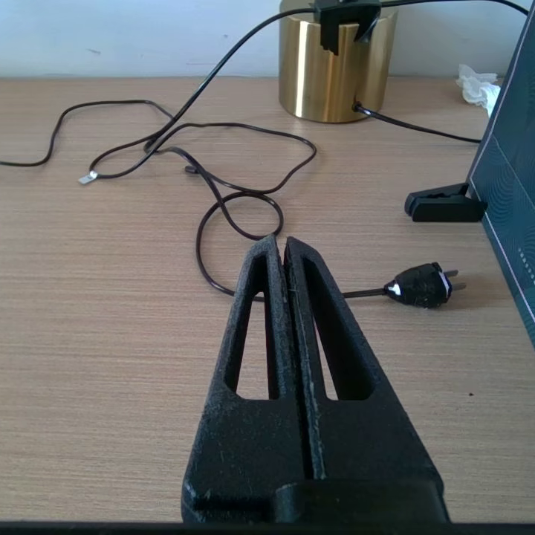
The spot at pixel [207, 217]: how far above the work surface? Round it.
The spot at pixel [207, 217] is 0 centimeters above the work surface.

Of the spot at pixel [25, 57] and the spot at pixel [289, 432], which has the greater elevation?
Of the spot at pixel [25, 57] and the spot at pixel [289, 432], the spot at pixel [289, 432] is higher.

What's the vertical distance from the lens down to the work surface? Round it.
The camera is 26 centimeters above the work surface.

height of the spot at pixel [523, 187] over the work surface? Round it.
Relative to the work surface, the height of the spot at pixel [523, 187] is 6 centimeters.

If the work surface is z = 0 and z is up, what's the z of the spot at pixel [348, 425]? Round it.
Measured up from the work surface, the spot at pixel [348, 425] is at 19 centimeters.

